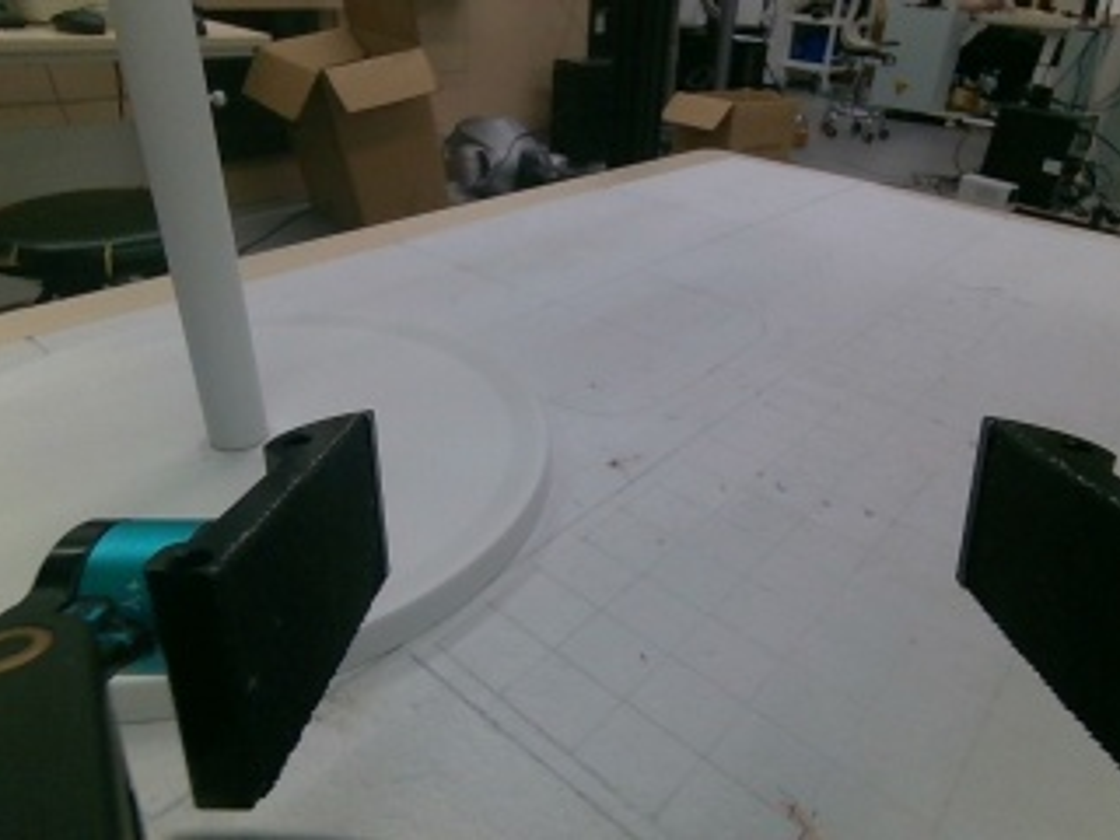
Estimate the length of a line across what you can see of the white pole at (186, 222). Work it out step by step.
True size ≈ 1.7 cm
Opposite edges: (163, 228), (224, 214)
Size in pixels = √((224 - 163)² + (228 - 214)²) = 63 px
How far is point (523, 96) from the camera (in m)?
3.079
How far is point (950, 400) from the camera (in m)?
0.334
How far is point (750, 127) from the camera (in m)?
2.920
